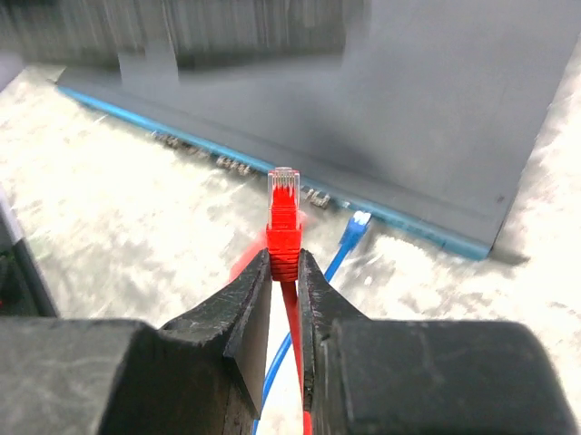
[INFO] viewer distance to point 467,192: 22.4 centimetres
[INFO] viewer distance to point 291,175: 14.2 centimetres
[INFO] depth at point 22,129: 45.0 centimetres
[INFO] point 9,263 distance from lens: 38.6 centimetres
[INFO] measured depth of point 343,227: 28.8 centimetres
[INFO] direct distance point 291,175–point 22,129: 47.5 centimetres
[INFO] point 237,161 distance to camera: 29.1 centimetres
